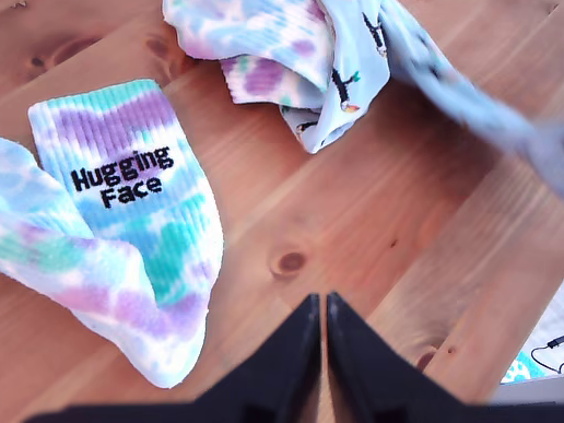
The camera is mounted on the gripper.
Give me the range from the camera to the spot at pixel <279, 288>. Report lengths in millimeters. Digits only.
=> 282
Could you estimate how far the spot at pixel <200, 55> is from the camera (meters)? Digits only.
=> 0.289
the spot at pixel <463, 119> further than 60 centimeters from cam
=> No.
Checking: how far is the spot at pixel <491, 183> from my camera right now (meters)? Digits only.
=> 0.341
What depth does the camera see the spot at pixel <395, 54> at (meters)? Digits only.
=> 0.319
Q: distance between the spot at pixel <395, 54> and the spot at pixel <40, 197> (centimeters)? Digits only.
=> 22.5
